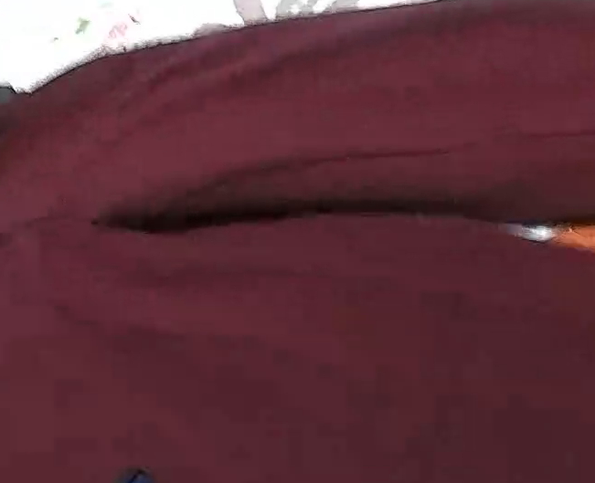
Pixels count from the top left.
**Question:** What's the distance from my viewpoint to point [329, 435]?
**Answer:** That's 18.3 centimetres.

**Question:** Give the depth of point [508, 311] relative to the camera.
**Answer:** Its depth is about 18.4 centimetres.

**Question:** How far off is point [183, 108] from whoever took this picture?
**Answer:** Around 30.6 centimetres.

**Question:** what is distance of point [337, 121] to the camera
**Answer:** Looks like 25.6 centimetres.

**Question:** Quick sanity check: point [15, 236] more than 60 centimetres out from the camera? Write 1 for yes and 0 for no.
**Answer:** 0

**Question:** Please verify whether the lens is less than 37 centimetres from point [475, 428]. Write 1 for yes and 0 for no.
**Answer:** 1

